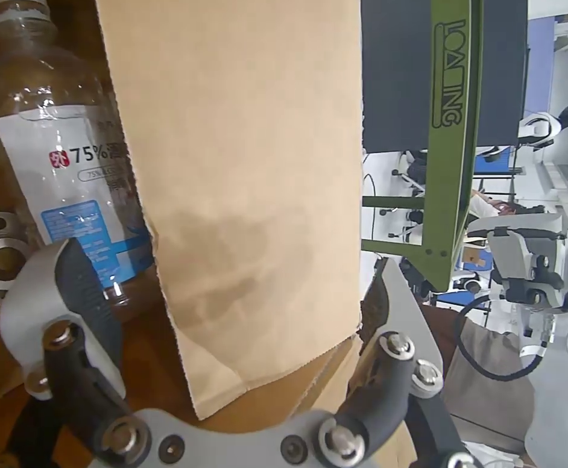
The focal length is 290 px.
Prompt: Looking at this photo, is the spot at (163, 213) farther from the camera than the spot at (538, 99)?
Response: No.

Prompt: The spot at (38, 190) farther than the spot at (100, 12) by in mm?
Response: The spot at (38, 190) is 39 millimetres farther back.

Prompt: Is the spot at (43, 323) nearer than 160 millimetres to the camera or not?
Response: Yes.

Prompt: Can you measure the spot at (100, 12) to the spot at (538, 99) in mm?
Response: Just about 5934 millimetres.

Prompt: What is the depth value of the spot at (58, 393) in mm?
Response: 54 millimetres or so.

